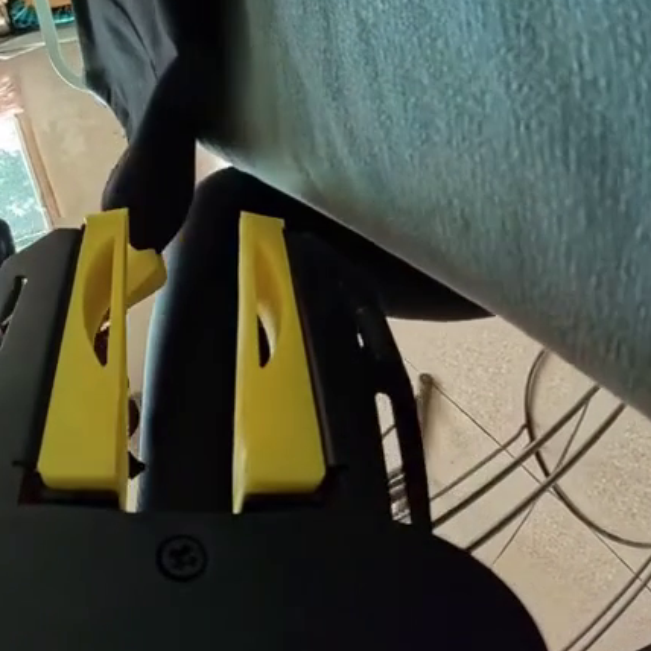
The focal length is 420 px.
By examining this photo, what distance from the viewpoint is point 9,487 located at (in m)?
0.052

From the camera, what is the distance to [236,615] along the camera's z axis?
0.047 meters

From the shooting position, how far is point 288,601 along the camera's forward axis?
50 mm

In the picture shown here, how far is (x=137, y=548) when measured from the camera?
4.8 centimetres

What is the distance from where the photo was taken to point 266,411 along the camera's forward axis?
75 mm

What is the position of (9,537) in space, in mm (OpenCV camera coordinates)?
(-37, 30, 42)

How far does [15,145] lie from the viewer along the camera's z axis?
261.0cm

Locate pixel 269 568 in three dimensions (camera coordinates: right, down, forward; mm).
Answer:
(-5, 31, 52)

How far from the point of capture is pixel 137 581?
0.046 metres

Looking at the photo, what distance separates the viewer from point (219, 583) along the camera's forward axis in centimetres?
4.9

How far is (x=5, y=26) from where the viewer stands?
5.141 ft

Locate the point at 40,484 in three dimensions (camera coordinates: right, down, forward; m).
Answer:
(-0.042, 0.028, 0.056)
